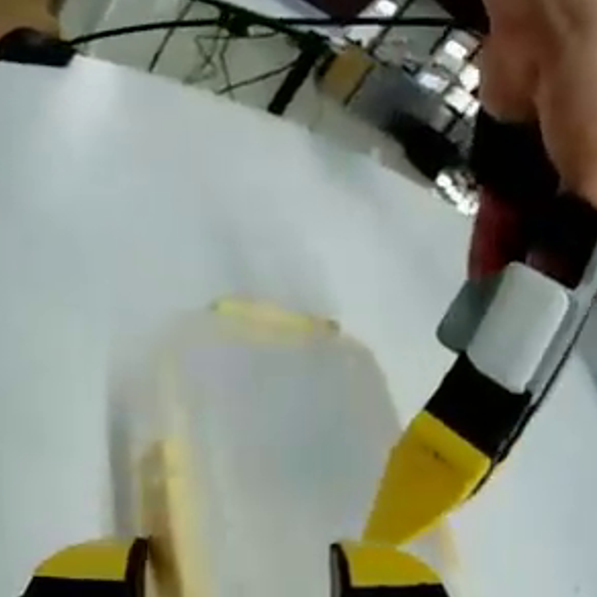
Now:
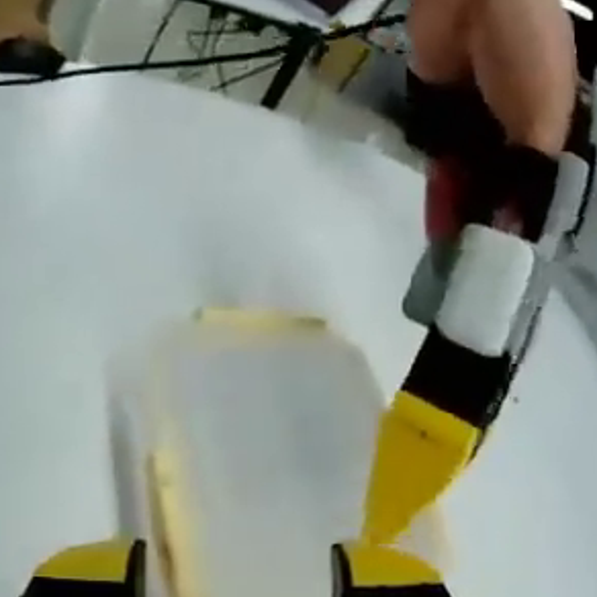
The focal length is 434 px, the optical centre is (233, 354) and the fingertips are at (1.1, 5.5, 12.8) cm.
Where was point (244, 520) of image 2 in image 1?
[247, 522]
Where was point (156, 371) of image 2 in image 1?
[165, 363]
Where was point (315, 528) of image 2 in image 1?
[319, 532]
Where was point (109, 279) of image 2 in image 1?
[116, 270]
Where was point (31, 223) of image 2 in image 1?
[37, 209]
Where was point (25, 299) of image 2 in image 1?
[27, 285]
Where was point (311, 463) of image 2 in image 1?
[318, 464]
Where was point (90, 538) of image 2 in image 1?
[89, 537]
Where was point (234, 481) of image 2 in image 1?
[238, 481]
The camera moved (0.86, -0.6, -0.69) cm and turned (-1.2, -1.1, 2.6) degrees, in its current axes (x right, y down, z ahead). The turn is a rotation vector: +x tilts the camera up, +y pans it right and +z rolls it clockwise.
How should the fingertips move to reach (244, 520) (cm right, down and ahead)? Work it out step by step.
Match in image 1: (247, 522)
Lens distortion: small
Without the rotation = (247, 522) rotated by (1.2, 1.1, -2.6) degrees = (263, 511)
Disparity in x = 263 - 244 = 19 px
Pixels from centre = 263 - 233 = 30 px
Depth = (focal length × move right - pixels from centre × move ahead) / disparity = (434 × 0.86 - 30 × (-0.69)) / 19 = (373.24 - (-20.7)) / 19 = 393.94 / 19 = 20.7 cm
Right of the camera ≈ 0.5 cm
Down from the camera ≈ 8.4 cm
From the fingertips = (right, down, depth) - fingertips = (0.5, 8.4, 20.7) - (1.1, 5.5, 12.8) = (-0.6, 2.9, 7.9) cm
If I closed now, would that point be between the fingertips? no
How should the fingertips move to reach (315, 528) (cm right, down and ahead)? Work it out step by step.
Match in image 1: (319, 532)
Lens distortion: large, but it mostly cancels out here
Without the rotation = (319, 532) rotated by (1.2, 1.1, -2.6) degrees = (335, 518)
Disparity in x = 335 - 315 = 20 px
Pixels from centre = 335 - 233 = 102 px
Depth = (focal length × move right - pixels from centre × move ahead) / disparity = (434 × 0.86 - 102 × (-0.69)) / 20 = (373.24 - (-70.38)) / 20 = 443.62 / 20 = 22.2 cm
Right of the camera ≈ 4.5 cm
Down from the camera ≈ 9.5 cm
From the fingertips = (right, down, depth) - fingertips = (4.5, 9.5, 22.2) - (1.1, 5.5, 12.8) = (3.4, 4.0, 9.4) cm
If I closed now, would that point be between the fingertips? no
